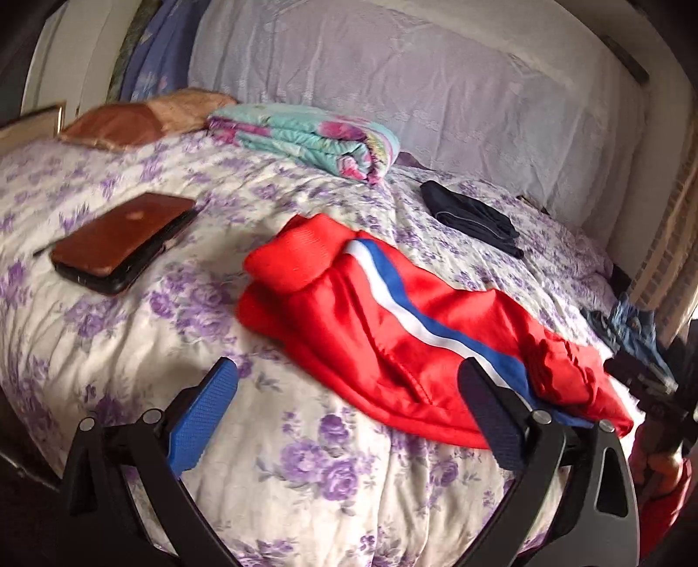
Which sits closer to the camera, the purple-flowered bedspread at pixel (131, 332) or point (201, 435), in this frame? -> Point (201, 435).
I'm trying to tell which is farther from the camera, the red blue-and-white-striped track pants at pixel (393, 332) or point (392, 447). -> The red blue-and-white-striped track pants at pixel (393, 332).
Could you estimate how far point (282, 462) is from the camera? -> 96 mm.
Estimate depth: point (446, 140). -> 789 mm.
Checking: how far is the purple-flowered bedspread at pixel (131, 332) from the red blue-and-white-striped track pants at pixel (393, 332)? -> 165 mm.
If you measured straight from point (201, 435) to point (276, 347) with a ruler, what would you get? -> 73 mm.
What is the true 3D distance from point (522, 101) to point (508, 237)? -> 576 mm.
i need the depth for point (522, 101) -> 621 mm.
